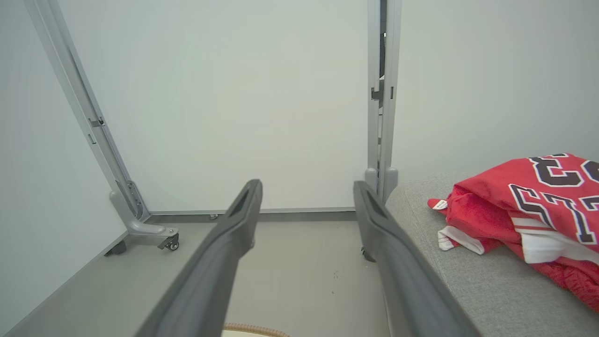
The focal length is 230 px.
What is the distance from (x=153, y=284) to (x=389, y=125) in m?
0.920

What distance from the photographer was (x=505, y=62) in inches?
23.38

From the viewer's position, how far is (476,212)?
27.9 centimetres

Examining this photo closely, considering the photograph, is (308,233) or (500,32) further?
(308,233)

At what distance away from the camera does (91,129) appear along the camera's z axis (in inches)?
29.45

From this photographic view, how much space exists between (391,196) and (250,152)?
49.9 centimetres

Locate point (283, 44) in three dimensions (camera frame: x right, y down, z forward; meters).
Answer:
(-0.044, -0.362, 0.659)

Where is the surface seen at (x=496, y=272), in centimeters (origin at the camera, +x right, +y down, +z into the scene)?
(22.9, 11.9, 25.6)

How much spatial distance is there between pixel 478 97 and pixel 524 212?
1.825ft

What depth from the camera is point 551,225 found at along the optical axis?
21.2cm

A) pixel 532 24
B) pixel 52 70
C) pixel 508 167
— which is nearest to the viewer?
pixel 508 167

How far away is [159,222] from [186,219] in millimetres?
129

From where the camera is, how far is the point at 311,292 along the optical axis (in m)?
0.646

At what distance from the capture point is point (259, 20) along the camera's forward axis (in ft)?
2.100

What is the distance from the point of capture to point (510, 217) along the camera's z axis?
0.856 ft

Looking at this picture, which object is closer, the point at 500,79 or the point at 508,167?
the point at 508,167

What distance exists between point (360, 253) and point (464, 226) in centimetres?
50.6

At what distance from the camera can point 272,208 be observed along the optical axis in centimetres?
90.7

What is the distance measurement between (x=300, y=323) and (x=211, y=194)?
57.2 centimetres

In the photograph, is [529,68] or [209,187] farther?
[209,187]

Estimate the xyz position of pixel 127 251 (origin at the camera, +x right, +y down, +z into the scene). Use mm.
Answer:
(-687, 332, 906)

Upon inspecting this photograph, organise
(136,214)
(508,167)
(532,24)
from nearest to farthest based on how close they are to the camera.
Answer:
(508,167)
(532,24)
(136,214)

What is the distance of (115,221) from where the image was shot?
83.4cm
